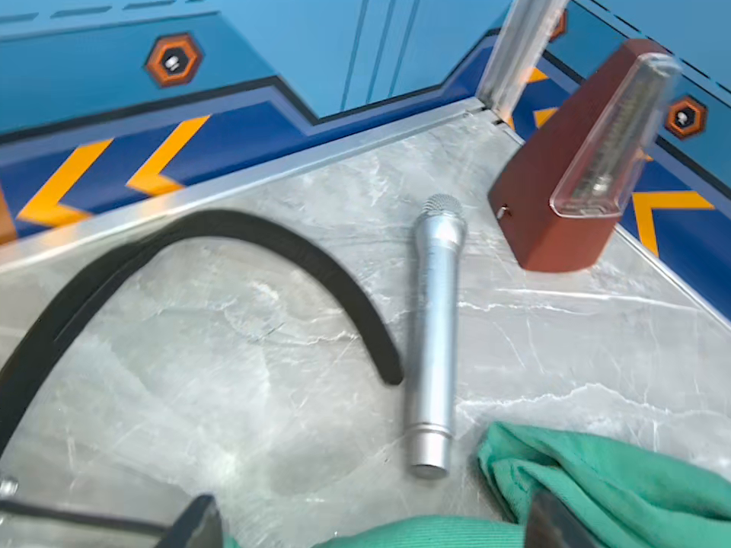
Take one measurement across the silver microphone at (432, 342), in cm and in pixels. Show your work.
Physical size: about 22.5 cm
Edges: (423, 477), (442, 194)
Apparent size = sqrt((442 - 423)^2 + (477 - 194)^2) = 284 px
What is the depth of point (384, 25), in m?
0.526
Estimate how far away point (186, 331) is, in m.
0.375
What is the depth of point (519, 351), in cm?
44.2
